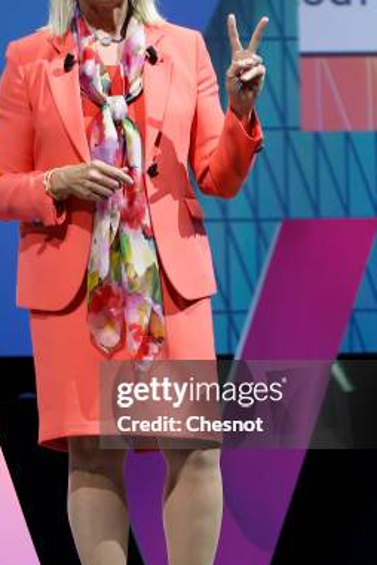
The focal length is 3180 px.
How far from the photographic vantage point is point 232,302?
1022 centimetres

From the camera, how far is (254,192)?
33.4 ft

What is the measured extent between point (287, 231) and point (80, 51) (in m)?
4.52

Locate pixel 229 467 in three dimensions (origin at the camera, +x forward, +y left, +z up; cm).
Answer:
(1019, -13, -59)

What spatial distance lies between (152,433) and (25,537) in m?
1.29

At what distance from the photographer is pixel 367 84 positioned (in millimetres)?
10326

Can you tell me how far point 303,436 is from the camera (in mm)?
6016

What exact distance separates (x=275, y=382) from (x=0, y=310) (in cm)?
354

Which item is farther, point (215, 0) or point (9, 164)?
point (215, 0)

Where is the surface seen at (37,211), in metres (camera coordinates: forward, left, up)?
(5.60, 0.27, 0.12)

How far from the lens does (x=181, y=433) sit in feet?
18.1

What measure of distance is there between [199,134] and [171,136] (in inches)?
8.1

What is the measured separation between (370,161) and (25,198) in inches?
190

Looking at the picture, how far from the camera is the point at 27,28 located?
9.72 m

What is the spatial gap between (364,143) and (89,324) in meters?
4.84

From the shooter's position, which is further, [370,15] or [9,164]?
[370,15]

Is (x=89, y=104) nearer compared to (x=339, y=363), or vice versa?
(x=89, y=104)

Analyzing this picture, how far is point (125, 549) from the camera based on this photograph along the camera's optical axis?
18.7ft

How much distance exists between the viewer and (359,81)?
10303mm

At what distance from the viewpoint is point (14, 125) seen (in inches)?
227

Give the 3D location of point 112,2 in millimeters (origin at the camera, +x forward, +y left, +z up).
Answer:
(5694, 137, 502)
